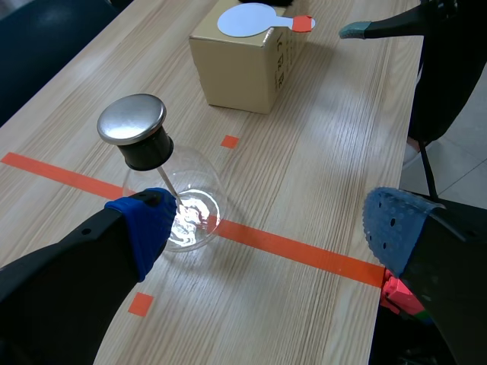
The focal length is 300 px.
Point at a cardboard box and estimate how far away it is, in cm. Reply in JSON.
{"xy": [244, 71], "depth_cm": 36.1}
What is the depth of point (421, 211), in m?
0.089
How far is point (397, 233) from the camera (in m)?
0.099
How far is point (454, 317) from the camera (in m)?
0.079
